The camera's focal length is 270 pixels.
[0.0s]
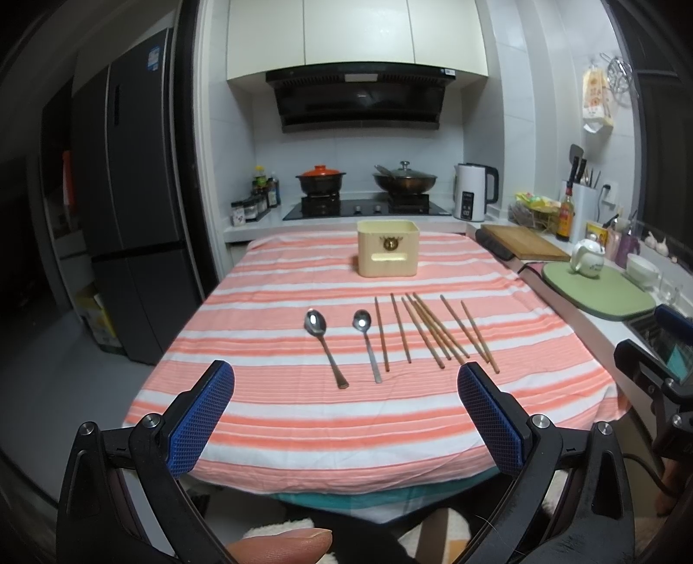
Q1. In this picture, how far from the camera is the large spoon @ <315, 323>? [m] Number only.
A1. 0.508

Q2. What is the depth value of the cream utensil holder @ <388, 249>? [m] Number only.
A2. 0.673

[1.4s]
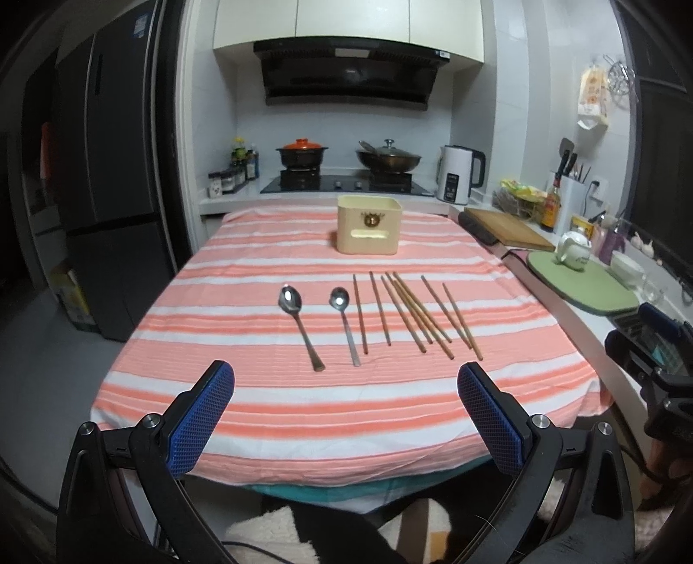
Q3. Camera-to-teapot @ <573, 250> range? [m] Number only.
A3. 0.493

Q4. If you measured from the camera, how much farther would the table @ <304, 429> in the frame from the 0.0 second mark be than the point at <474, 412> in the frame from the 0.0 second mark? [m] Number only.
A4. 0.223

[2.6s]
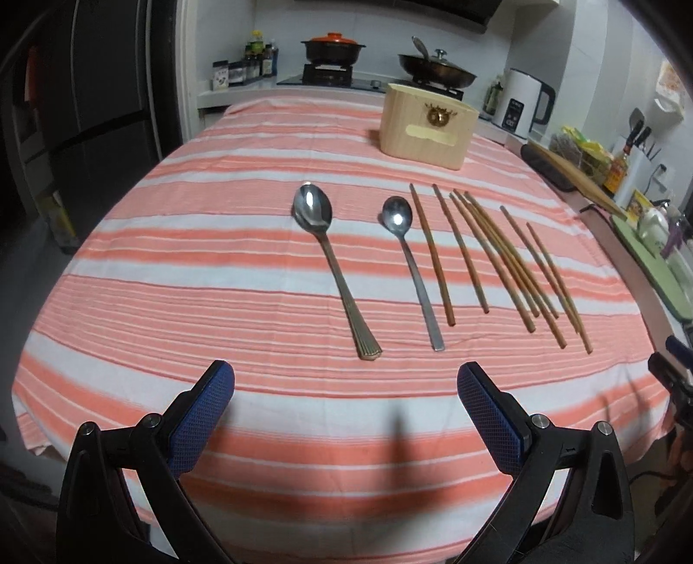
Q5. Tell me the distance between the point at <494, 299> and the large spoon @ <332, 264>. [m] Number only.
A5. 0.159

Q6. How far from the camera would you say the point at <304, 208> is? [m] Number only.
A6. 0.262

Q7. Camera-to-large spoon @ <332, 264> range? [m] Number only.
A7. 0.232

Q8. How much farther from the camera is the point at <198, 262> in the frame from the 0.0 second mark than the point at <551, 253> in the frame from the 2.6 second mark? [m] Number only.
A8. 0.730

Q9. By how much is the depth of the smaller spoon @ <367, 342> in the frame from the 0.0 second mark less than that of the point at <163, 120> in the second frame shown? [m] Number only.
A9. 0.201

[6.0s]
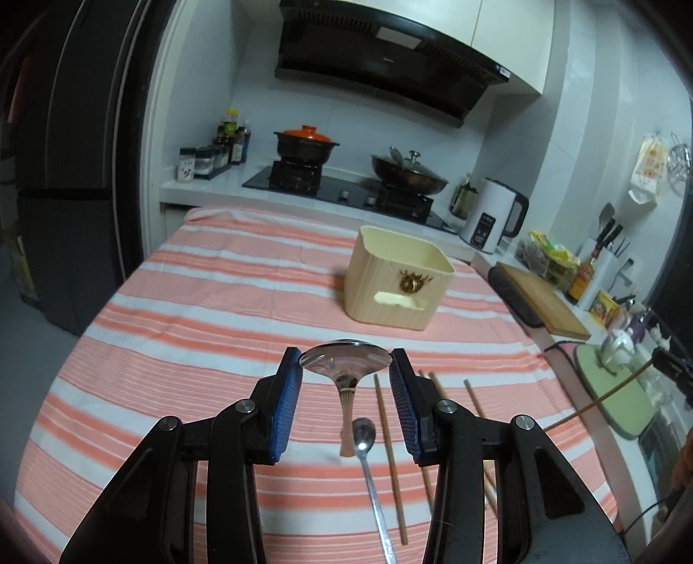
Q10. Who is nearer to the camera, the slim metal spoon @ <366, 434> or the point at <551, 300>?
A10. slim metal spoon @ <366, 434>

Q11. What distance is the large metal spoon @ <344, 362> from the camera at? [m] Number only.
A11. 0.099

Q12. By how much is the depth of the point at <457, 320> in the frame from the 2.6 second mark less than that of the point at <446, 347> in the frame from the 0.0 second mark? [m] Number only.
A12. 0.237

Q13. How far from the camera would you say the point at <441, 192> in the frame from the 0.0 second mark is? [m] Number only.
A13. 1.506

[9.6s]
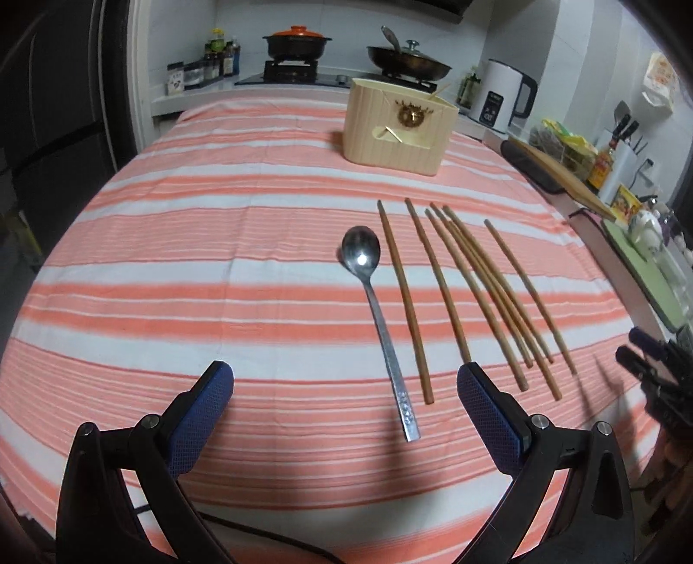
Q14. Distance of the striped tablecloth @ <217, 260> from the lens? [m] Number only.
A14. 0.215

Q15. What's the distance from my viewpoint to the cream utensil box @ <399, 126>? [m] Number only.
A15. 0.331

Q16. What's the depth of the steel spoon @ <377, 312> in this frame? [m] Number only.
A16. 0.205

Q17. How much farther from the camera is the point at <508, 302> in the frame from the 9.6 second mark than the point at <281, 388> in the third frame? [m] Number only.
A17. 0.075

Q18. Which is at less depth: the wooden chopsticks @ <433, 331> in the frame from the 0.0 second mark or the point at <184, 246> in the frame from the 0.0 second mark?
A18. wooden chopsticks @ <433, 331> in the frame from the 0.0 second mark

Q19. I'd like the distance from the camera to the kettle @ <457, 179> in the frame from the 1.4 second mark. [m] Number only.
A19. 0.946

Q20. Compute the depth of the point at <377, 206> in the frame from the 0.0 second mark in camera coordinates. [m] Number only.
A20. 1.146

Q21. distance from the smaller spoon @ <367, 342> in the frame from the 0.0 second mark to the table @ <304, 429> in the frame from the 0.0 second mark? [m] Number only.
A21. 0.205

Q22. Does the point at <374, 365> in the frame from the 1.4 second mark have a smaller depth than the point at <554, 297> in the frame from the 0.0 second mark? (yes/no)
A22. Yes

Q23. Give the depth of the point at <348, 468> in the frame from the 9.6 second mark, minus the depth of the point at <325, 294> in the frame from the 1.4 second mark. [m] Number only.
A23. -0.397

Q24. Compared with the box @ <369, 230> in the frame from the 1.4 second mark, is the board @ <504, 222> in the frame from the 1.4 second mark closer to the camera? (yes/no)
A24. No

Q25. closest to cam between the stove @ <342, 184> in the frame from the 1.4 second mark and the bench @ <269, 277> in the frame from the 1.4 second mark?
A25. bench

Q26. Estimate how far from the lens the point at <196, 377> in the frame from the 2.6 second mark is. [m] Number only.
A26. 0.152

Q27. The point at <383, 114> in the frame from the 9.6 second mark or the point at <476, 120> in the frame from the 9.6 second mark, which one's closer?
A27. point at <383, 114> in the frame from the 9.6 second mark

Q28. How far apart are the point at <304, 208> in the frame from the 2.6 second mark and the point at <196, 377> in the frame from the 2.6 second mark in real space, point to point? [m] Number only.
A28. 0.187

